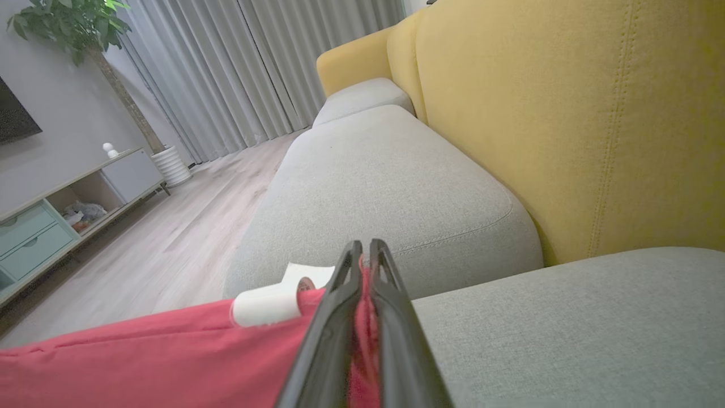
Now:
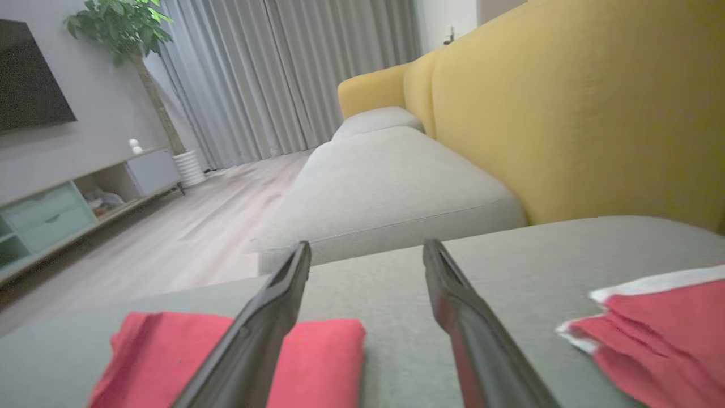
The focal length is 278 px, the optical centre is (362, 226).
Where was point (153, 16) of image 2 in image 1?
[106, 4]
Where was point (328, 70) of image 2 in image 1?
[305, 44]
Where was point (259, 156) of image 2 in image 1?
[244, 144]
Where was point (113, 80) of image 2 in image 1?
[75, 81]
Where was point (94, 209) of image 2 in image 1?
[74, 225]
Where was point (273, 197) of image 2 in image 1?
[259, 192]
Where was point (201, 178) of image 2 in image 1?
[185, 175]
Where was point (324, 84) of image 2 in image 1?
[303, 59]
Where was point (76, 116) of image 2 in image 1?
[40, 127]
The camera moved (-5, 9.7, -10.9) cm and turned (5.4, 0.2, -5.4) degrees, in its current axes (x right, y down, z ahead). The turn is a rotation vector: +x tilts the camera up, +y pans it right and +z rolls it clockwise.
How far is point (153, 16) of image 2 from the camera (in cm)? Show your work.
Match in image 1: (106, 4)
Lens distortion: too large to triangulate
Estimated depth ≈ 246.0 cm
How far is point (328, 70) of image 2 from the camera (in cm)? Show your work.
Match in image 1: (305, 44)
Lens distortion: small
With the camera's turn undone = (305, 44) rotated by (-5.4, -0.2, 5.4) degrees = (322, 75)
Shift in x = 322 − 328 = -6 px, too small to triangulate
Estimated depth ≈ 323.7 cm
